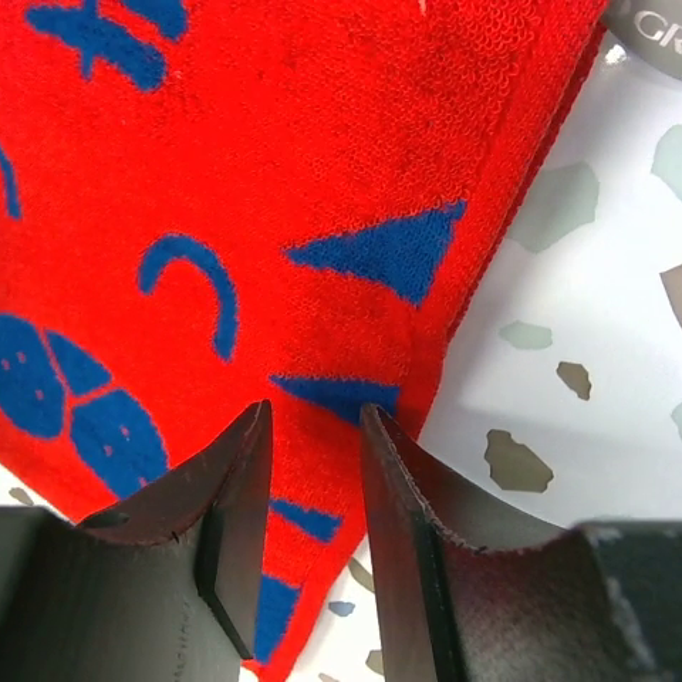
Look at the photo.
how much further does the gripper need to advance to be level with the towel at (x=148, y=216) Around 5.1cm to go.
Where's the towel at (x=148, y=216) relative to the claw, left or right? I'd say left.
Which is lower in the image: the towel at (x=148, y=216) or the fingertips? The fingertips are lower in the image.
